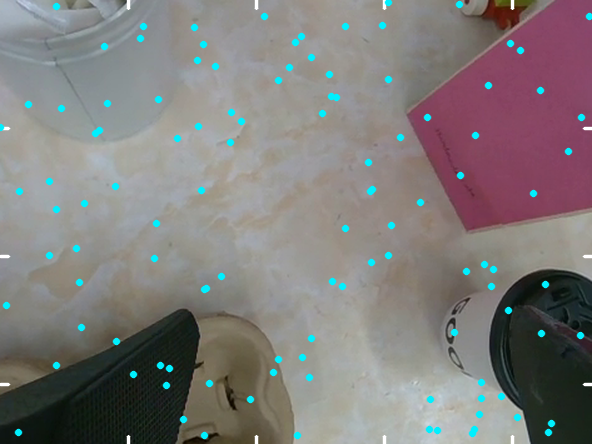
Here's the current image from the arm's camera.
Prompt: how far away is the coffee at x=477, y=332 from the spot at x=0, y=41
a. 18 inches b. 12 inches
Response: b.

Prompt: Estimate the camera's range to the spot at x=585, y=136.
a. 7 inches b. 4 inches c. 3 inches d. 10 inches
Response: d.

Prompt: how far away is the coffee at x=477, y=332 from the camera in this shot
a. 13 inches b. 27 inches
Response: a.

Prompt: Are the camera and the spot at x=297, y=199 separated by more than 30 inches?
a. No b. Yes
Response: a.

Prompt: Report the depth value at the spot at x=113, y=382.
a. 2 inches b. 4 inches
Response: b.

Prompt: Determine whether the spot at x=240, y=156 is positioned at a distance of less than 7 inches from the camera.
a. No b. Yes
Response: a.

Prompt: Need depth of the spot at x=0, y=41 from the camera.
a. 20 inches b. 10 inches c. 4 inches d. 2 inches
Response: b.

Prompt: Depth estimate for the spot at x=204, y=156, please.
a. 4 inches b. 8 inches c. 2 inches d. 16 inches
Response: d.

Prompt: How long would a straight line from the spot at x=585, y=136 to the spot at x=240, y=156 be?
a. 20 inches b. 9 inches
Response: b.

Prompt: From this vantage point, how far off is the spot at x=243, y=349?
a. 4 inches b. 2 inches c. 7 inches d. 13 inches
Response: d.

